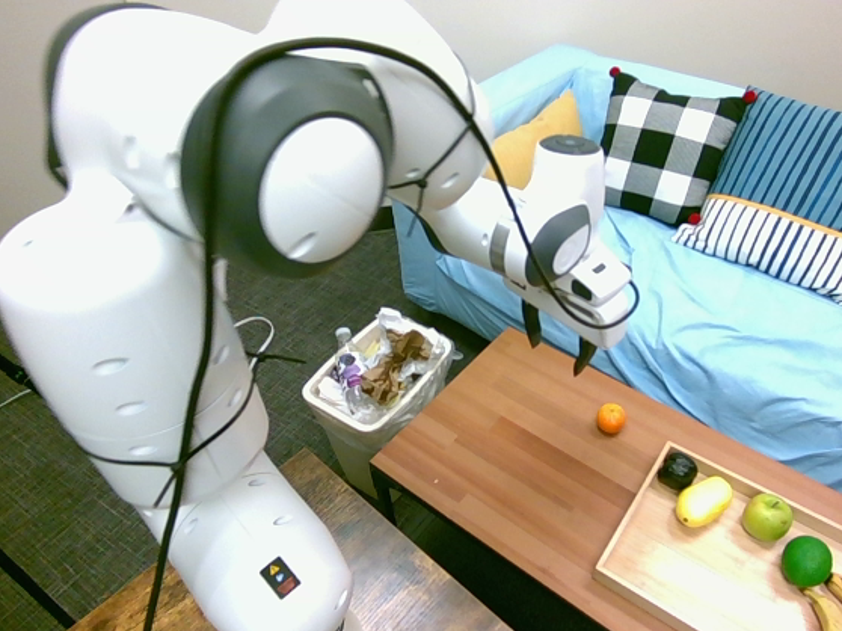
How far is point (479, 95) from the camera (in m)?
0.45
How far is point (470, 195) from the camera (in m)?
0.69
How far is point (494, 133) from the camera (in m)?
0.48
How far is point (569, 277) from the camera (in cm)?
75.9
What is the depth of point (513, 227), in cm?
65.6
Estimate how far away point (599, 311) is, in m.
0.76
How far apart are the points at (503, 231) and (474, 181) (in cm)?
17.5
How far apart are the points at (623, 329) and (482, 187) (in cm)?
27.0
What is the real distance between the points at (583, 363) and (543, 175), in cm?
30.9
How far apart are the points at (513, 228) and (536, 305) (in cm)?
25.6
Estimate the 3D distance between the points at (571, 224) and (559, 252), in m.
0.03
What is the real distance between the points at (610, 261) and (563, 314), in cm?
10.7
